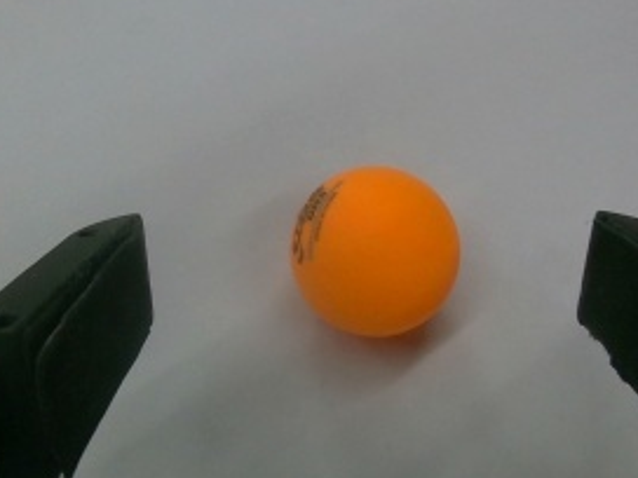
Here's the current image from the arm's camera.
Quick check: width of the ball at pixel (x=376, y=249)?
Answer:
Roughly 0.037 m
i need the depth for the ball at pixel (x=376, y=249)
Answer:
Roughly 0.106 m
